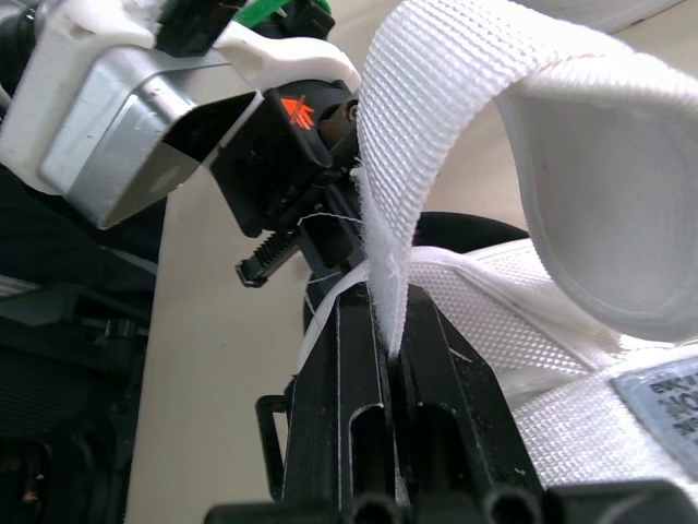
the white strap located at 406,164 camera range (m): 0.06
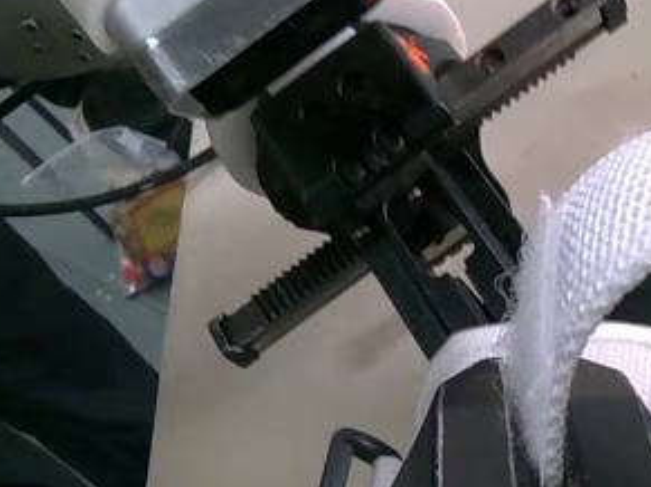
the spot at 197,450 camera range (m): 0.26
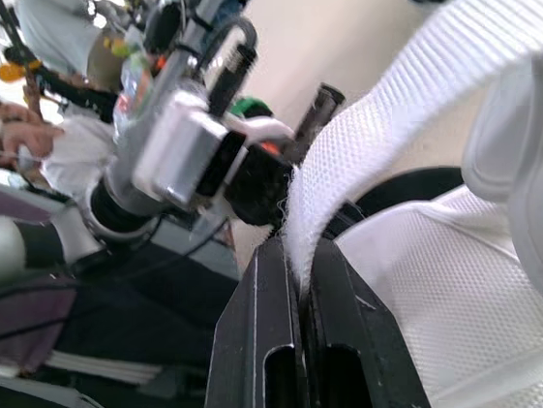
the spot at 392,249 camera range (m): 0.17
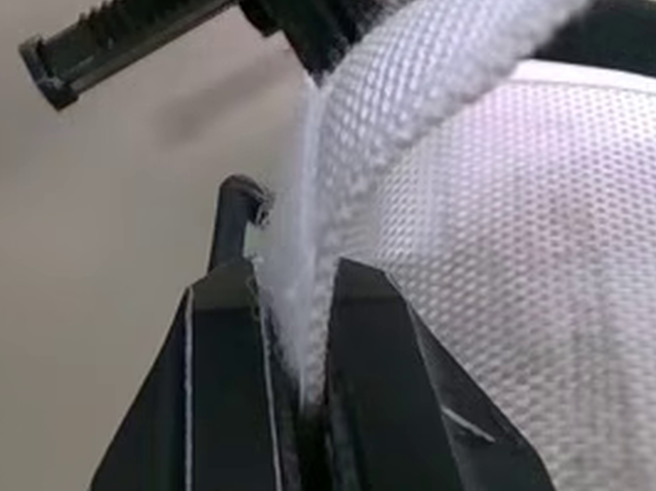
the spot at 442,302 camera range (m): 0.11
